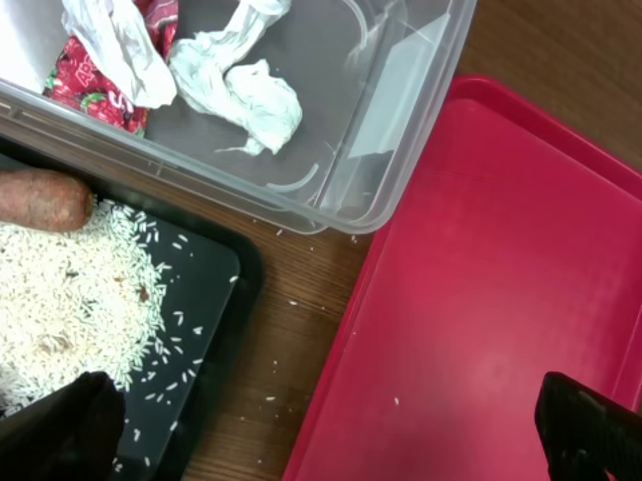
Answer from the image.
What distance separates the point at (190,409) from the camera? Reply in plain English.
=> Looks like 0.281 metres.
Is the point at (190,352) more than 0.4 metres from where the picture was taken?
=> no
the point at (276,267) or the point at (82,174) nearer to camera
Reply in plain English.
=> It looks like the point at (82,174) is nearer.
